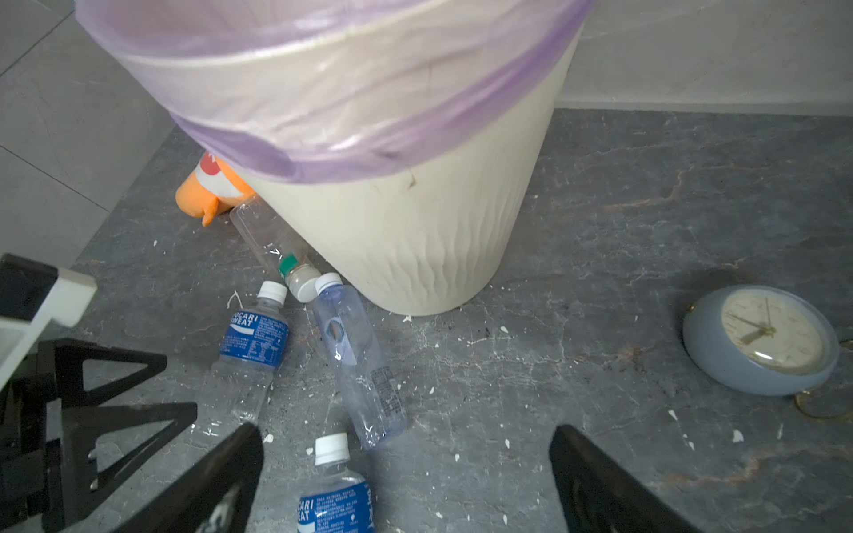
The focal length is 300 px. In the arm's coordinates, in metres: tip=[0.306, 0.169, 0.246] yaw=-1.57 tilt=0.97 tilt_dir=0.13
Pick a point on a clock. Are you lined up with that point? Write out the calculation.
Clock: at (761, 339)
Going straight down, the gripper lands at: (446, 437)
Offset right in the picture ≈ 0.265 m
Offset up in the picture ≈ 0.065 m
Picture right, in the arm's axes = (cos(yaw), sin(yaw)) = (cos(-1.57), sin(-1.57)) = (0.001, -1.000)
Picture up, in the arm's axes = (-sin(yaw), cos(yaw)) = (1.000, 0.001)
Move = offset right × picture right + offset up × picture up = 0.265 × (0.001, -1.000) + 0.065 × (1.000, 0.001) = (0.065, -0.265) m
Target = tip + move = (0.306, 0.169) + (0.065, -0.265) = (0.371, -0.096) m
Distance to move = √(0.065² + (-0.265)²) = 0.273 m
Lined up (within 0.02 m)? 0.273 ≥ 0.02, so no
